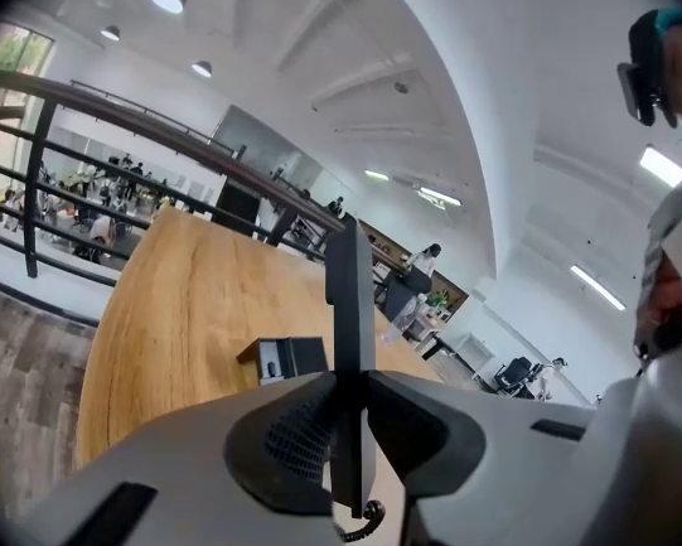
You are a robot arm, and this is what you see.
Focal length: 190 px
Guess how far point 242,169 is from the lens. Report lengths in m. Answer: 0.693 m
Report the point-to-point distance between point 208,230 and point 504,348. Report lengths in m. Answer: 4.928 m
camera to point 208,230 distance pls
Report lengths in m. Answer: 0.579 m
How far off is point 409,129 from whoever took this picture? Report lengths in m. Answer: 3.159 m
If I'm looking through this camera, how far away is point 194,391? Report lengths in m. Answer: 0.196 m
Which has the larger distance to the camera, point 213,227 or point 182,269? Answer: Point 213,227
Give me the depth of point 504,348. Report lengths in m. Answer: 3.045 m
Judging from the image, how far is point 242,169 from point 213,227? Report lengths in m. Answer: 0.278 m
